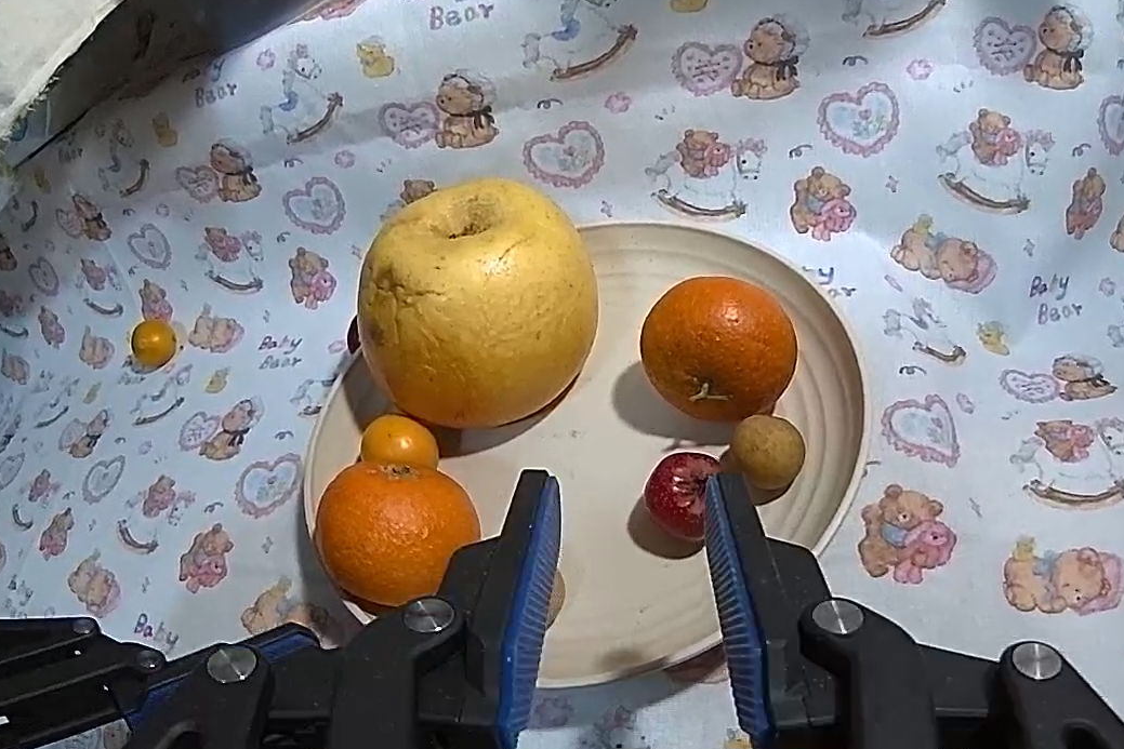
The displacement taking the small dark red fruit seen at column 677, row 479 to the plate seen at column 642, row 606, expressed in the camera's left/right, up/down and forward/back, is 1.0 centimetres to the left, 3.8 centimetres down and 0.6 centimetres back.
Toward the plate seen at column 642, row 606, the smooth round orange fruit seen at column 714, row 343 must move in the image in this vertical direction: down.
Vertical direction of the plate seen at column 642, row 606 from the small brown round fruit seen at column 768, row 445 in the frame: down
